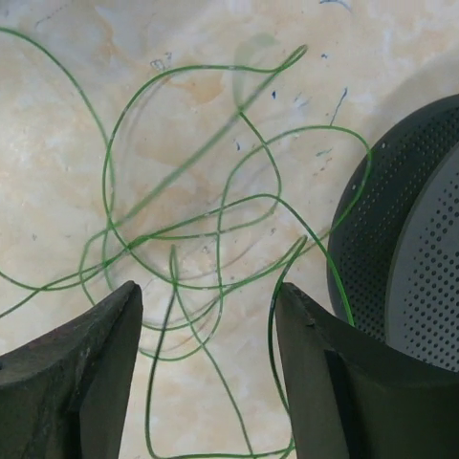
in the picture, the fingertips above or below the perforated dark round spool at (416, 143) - Below.
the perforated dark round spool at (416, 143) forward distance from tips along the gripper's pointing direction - 0.121 m.
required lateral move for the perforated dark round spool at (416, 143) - Right.
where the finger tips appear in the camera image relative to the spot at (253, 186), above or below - Below.
